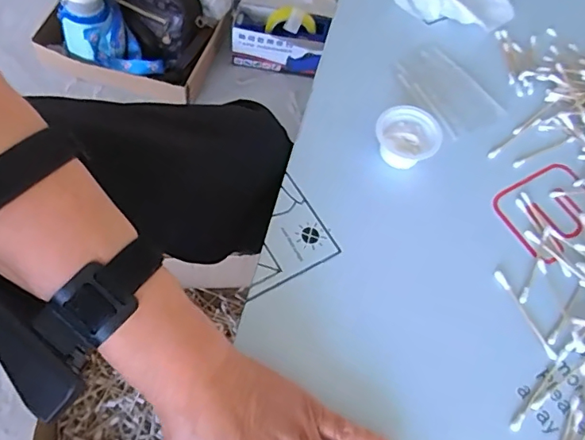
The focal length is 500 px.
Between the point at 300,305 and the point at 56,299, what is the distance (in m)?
0.169

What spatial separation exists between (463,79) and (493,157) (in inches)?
3.43

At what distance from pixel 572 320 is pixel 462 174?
14.2 cm

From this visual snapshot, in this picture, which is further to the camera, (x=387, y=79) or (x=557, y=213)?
(x=387, y=79)

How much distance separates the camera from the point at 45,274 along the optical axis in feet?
0.848

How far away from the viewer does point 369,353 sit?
0.357 metres

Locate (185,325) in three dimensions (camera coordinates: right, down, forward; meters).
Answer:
(-0.060, 0.059, 0.281)

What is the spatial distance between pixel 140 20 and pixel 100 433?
727mm

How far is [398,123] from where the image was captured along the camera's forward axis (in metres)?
0.430

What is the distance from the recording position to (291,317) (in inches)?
14.32

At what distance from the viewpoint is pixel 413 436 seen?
335mm

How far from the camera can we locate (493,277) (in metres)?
0.396

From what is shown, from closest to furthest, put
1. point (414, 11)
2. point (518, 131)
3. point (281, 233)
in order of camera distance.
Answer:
1. point (281, 233)
2. point (518, 131)
3. point (414, 11)

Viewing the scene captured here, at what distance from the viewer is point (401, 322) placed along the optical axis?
1.207 ft

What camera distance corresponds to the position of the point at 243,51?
1040 mm

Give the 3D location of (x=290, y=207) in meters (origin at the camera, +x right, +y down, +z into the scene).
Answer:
(-0.002, -0.010, 0.406)

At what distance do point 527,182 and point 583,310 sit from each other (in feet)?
0.382

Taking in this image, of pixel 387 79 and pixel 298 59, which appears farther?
pixel 298 59

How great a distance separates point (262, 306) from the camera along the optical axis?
36.5cm

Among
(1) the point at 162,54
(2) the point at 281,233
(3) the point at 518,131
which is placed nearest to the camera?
(2) the point at 281,233

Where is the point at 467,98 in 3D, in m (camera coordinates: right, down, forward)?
(0.162, -0.113, 0.467)

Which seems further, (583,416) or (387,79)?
(387,79)

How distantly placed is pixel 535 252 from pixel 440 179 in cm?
9.4
